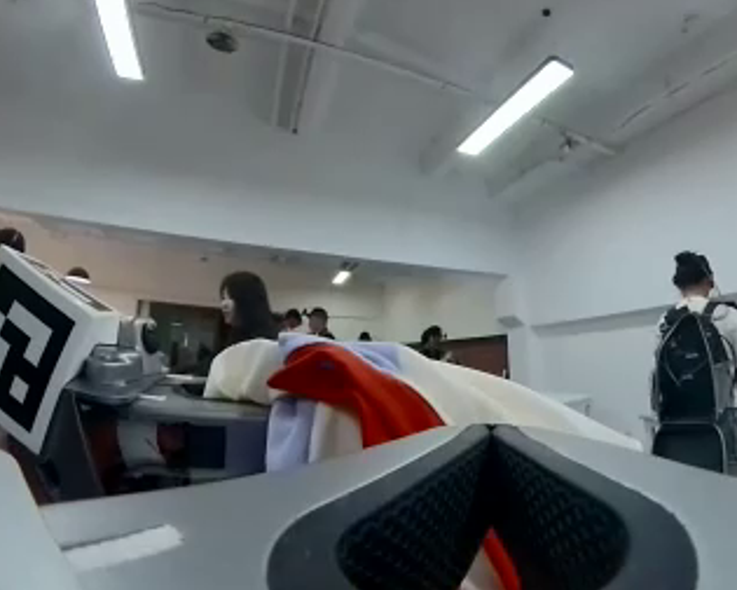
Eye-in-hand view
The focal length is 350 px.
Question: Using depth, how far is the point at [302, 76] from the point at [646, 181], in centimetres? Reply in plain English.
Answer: The direct distance between the point at [302, 76] and the point at [646, 181] works out to 313.4 cm.

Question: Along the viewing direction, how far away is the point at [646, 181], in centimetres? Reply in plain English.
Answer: Along the camera's viewing axis, the point at [646, 181] is 229.1 cm out.

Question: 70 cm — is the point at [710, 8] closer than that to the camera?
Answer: no

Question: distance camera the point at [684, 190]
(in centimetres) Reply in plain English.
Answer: The point at [684, 190] sits 194.5 cm from the camera.

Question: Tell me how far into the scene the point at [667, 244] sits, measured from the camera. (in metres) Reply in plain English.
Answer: The point at [667, 244] has a depth from the camera of 2.134 m.

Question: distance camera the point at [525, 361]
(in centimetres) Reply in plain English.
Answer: The point at [525, 361] appears at a camera distance of 388.8 cm.

